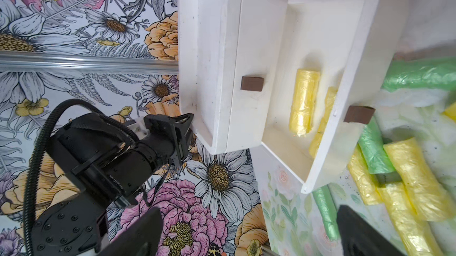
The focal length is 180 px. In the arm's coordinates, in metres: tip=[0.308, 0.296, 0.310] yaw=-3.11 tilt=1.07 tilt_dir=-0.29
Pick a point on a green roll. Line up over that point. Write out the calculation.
Green roll: at (451, 74)
Going straight down, the gripper lands at: (442, 132)
Gap right in the image ≈ 0.004 m
Gap up in the image ≈ 0.072 m
Image right, in the arm's axes = (cos(yaw), sin(yaw)) = (cos(-3.11), sin(-3.11)) = (-1.000, -0.032)
Image up, in the arm's axes = (-sin(yaw), cos(yaw)) = (0.032, -1.000)
Move = gap right × image right + gap up × image up = 0.004 × (-1.000, -0.032) + 0.072 × (0.032, -1.000) = (-0.002, -0.072) m
Target = tip + move = (0.308, 0.296) + (-0.002, -0.072) = (0.306, 0.224) m
Distance to move = √((-0.002)² + (-0.072)²) = 0.072 m
Lined up before moving (within 0.02 m)? 0.072 ≥ 0.02, so no
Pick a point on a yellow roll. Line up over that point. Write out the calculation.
Yellow roll: at (435, 206)
Going straight down, the gripper lands at: (442, 132)
Gap right in the image ≈ 0.013 m (measured in the arm's xy plane; from this camera angle, the point appears left of the landing spot)
Gap up in the image ≈ -0.086 m
Image right, in the arm's axes = (cos(yaw), sin(yaw)) = (cos(-3.11), sin(-3.11)) = (-1.000, -0.032)
Image up, in the arm's axes = (-sin(yaw), cos(yaw)) = (0.032, -1.000)
Move = gap right × image right + gap up × image up = 0.013 × (-1.000, -0.032) + (-0.086) × (0.032, -1.000) = (-0.016, 0.086) m
Target = tip + move = (0.308, 0.296) + (-0.016, 0.086) = (0.292, 0.382) m
Distance to move = √((-0.016)² + 0.086²) = 0.087 m
Lined up before moving (within 0.02 m)? 0.087 ≥ 0.02, so no
